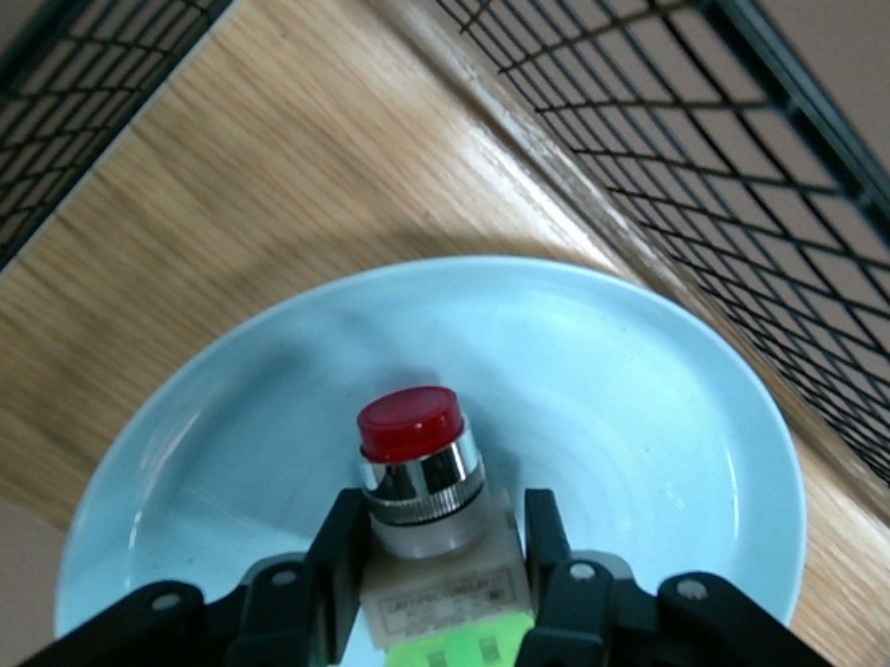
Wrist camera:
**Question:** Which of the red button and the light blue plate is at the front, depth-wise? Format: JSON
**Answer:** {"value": "red button"}

